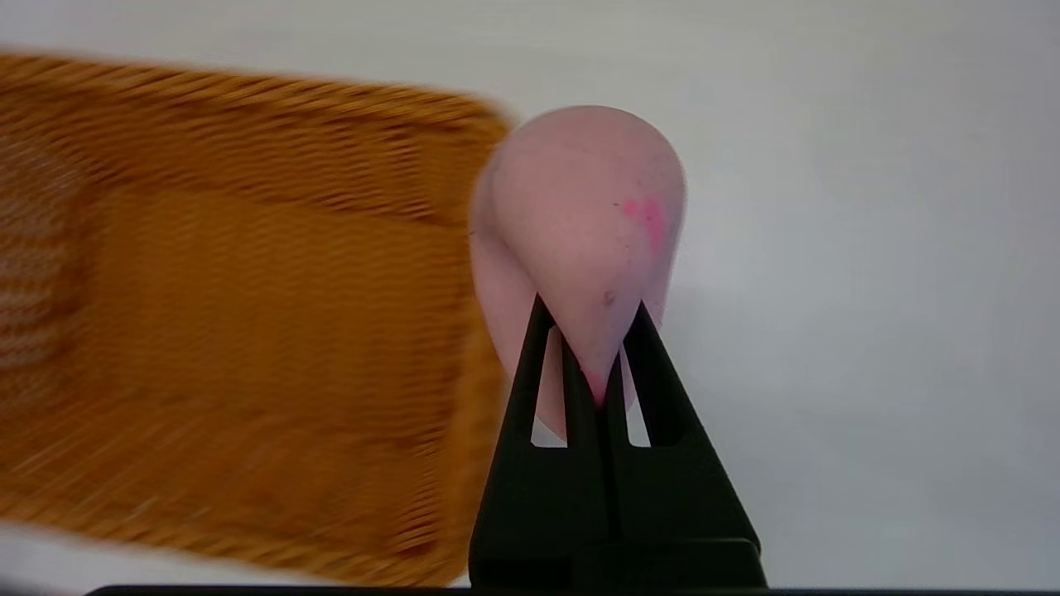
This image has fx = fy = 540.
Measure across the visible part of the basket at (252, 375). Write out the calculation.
Real size ≈ 19.6 cm
Edges: (222, 556), (263, 76)
Size in pixels = sqrt((263 - 222)^2 + (556 - 76)^2) = 482 px
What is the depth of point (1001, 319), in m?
0.267
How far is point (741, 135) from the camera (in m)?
0.285
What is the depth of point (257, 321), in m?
0.299
